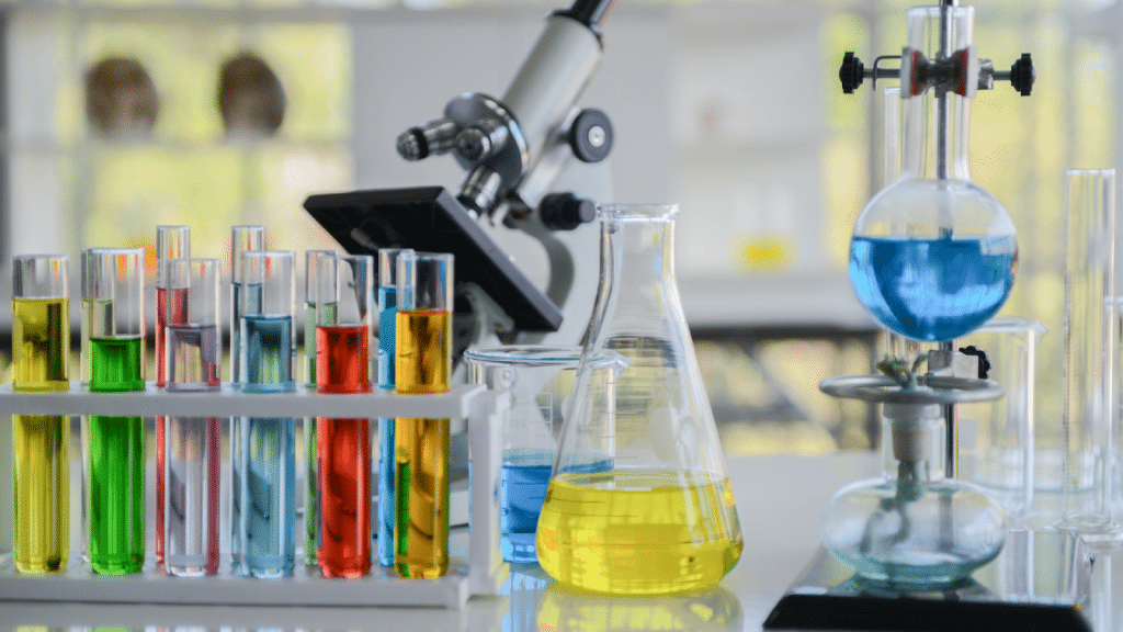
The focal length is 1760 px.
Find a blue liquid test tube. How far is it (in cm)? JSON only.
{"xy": [237, 432], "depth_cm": 79.8}
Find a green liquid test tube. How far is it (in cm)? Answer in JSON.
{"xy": [115, 433], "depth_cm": 79.6}
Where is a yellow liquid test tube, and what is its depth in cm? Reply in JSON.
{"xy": [421, 433], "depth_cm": 78.9}
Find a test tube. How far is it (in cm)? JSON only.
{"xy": [177, 297], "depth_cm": 80.2}
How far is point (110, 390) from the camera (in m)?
0.807
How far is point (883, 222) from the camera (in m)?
0.781
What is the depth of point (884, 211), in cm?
78.5
